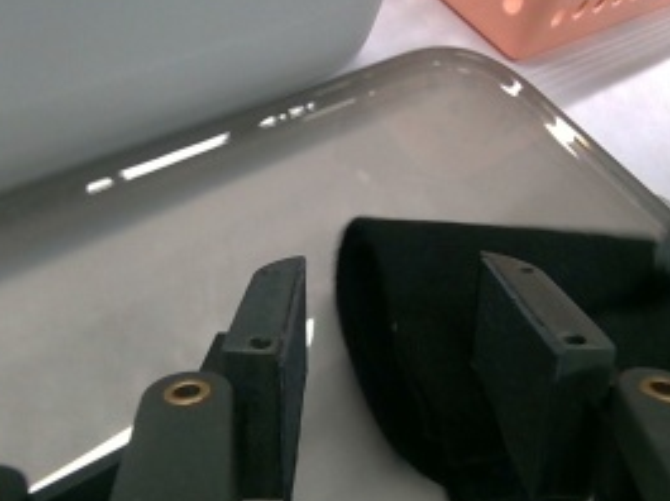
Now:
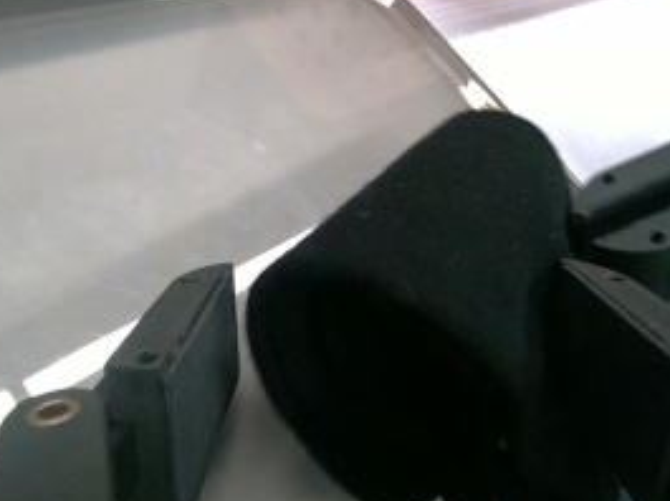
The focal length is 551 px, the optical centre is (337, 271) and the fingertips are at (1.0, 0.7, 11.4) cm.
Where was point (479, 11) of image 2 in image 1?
[591, 70]
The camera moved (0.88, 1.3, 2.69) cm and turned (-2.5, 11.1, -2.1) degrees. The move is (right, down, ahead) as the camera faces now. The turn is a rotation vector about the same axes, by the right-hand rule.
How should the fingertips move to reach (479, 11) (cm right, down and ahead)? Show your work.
Same point in image 1: (591, 70)
Lens distortion: small
Without the rotation = (591, 70) rotated by (2.5, -11.1, 2.1) degrees = (481, 64)
Parallax in y = 64 − 11 = 53 px
Pixels from centre = 64 − 271 = -207 px
Depth = (focal length × move down − pixels from centre × move ahead) ÷ parallax = (551 × 1.3 − (-207) × 2.69) ÷ 53 = (716.3 − (-556.83)) ÷ 53 = 1273.13 ÷ 53 = 24.0 cm
Right of the camera = (x − centre x) × depth ÷ focal length = (479 − 337) × 24.0 ÷ 551 = 6.2 cm
Down from the camera = (y − centre y) × depth ÷ focal length = (11 − 271) × 24.0 ÷ 551 = -11.3 cm
Offset = (right, down, depth) − fingertips = (6.2, -11.3, 24.0) − (1.0, 0.7, 11.4) = (5.2, -12.0, 12.6) cm
Between the fingers? no
